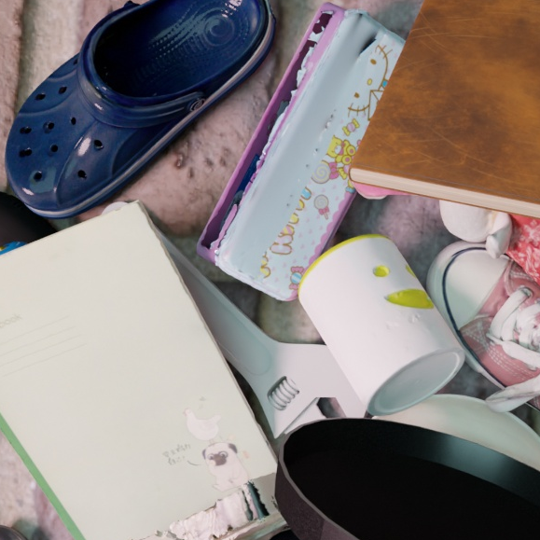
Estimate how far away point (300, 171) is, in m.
0.598
